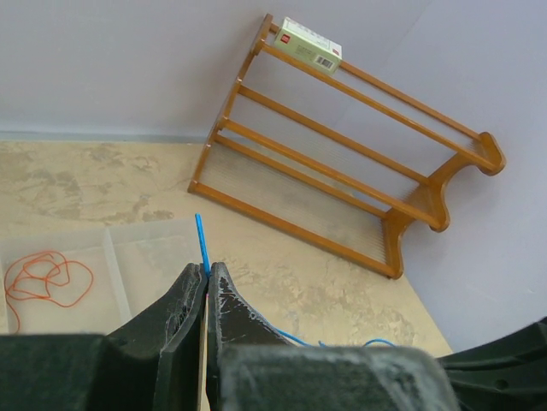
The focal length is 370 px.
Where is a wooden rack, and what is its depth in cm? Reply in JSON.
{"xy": [485, 154], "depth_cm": 68.5}
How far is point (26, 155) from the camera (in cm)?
63.7
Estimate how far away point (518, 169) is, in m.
0.680
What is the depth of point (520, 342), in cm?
27.7
